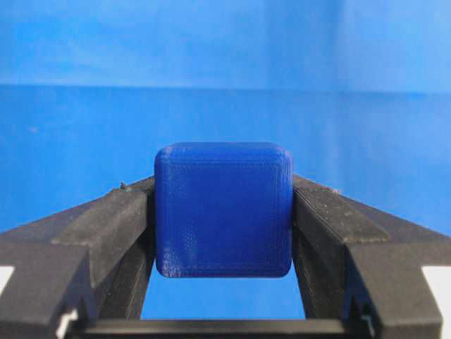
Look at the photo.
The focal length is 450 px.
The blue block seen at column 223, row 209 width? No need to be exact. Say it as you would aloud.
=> forty-two millimetres
